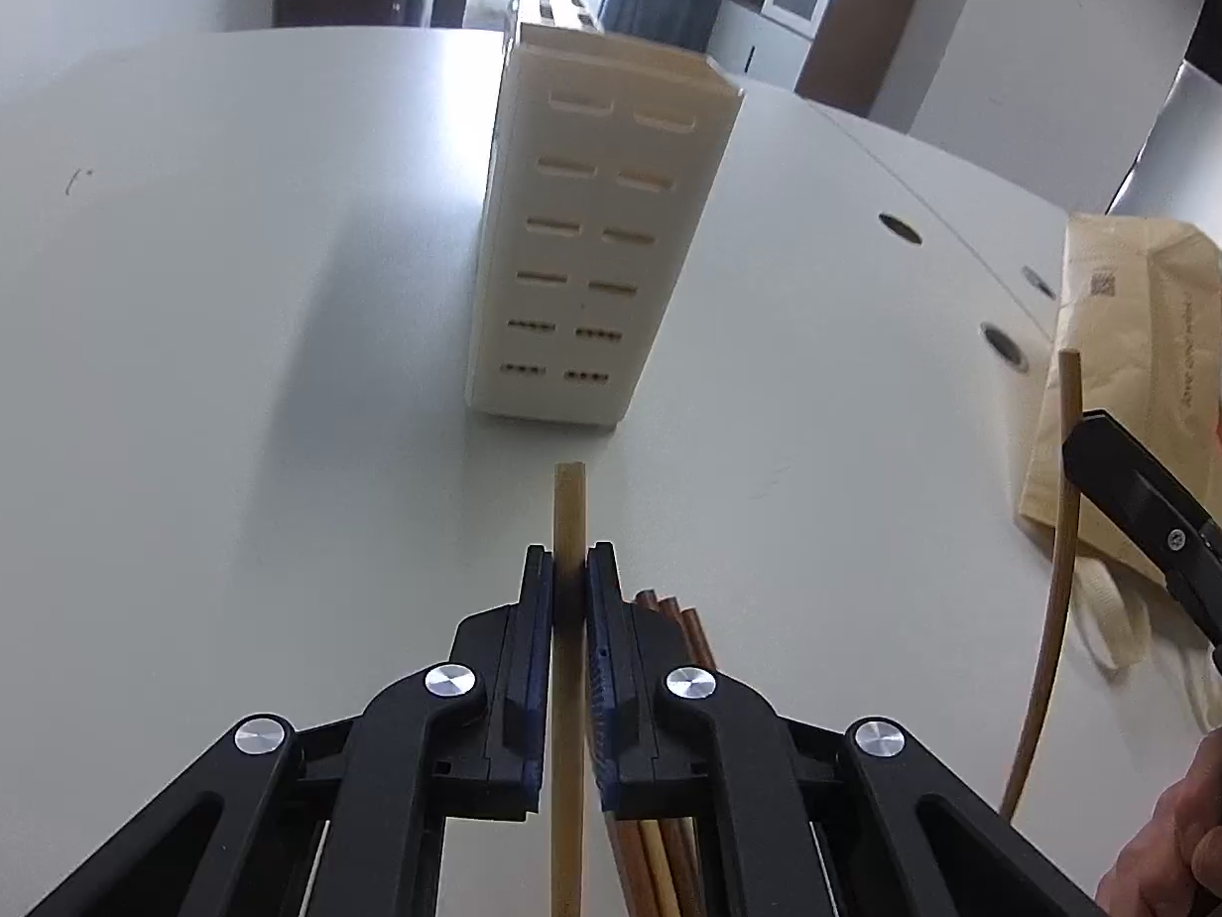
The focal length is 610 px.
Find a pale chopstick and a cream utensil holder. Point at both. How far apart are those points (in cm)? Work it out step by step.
Pale chopstick: pixel (567, 756), depth: about 10.9 cm
Cream utensil holder: pixel (597, 240), depth: about 21.1 cm
Gap across the image: about 13.2 cm
Depth gap = 21.1 - 10.9 = 10.2 cm
Straight-line distance = sqrt(gap across the image^2 + depth gap^2) = sqrt(13.2^2 + 10.2^2) = 16.7 cm
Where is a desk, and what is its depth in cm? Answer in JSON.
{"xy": [111, 359], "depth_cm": 23.0}
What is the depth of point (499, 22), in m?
2.771
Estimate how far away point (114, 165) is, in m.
0.347
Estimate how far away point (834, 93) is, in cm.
198.9
